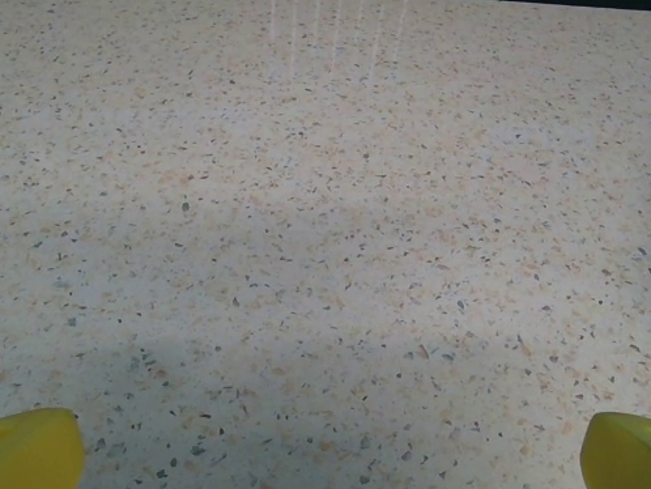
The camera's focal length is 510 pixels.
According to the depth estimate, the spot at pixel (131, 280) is 201 millimetres from the camera.
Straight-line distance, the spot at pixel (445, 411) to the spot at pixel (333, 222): 95 millimetres.
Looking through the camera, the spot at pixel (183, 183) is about 240 millimetres away.
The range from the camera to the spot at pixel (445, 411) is 176 millimetres.
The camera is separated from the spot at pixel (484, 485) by 160 millimetres.
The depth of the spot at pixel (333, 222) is 231 millimetres.
